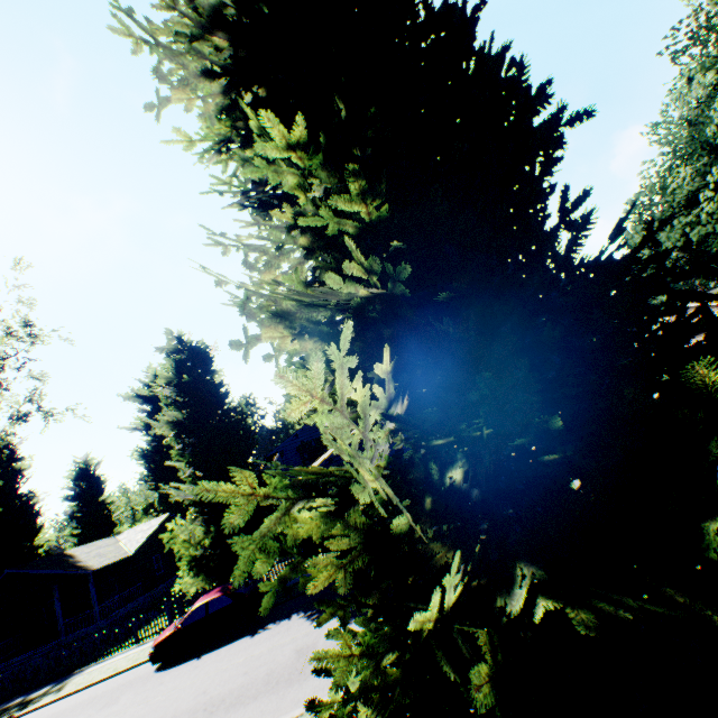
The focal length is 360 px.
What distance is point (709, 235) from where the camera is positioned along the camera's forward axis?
25094mm

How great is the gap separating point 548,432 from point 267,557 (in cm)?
395

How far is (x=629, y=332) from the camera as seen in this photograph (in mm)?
3447

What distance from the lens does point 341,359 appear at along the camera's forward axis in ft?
8.54

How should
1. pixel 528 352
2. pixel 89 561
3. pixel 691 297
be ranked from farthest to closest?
pixel 89 561, pixel 691 297, pixel 528 352

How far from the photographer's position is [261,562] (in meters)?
4.66

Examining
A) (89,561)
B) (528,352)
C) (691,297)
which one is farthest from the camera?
(89,561)

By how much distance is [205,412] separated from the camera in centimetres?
2145

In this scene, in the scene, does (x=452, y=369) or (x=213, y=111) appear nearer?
(x=452, y=369)

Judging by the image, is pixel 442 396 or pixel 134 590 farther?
pixel 134 590

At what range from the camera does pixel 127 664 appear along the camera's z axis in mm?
16109

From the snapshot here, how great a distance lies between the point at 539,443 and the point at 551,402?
3.89 feet

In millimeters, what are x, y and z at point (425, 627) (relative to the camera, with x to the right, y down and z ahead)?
(423, 1703, 2275)

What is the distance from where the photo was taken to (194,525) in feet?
61.4

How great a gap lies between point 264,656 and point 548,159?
14741mm

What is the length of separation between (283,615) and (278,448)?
19731mm

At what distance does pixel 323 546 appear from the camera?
4734 mm

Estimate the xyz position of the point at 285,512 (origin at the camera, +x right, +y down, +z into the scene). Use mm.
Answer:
(-699, 1457, 3416)

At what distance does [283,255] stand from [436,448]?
4.15m

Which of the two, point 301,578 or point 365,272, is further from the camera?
point 301,578

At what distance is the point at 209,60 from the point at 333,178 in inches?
119

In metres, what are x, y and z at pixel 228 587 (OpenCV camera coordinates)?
(-5.69, 9.95, 15.64)

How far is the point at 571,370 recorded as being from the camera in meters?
3.26
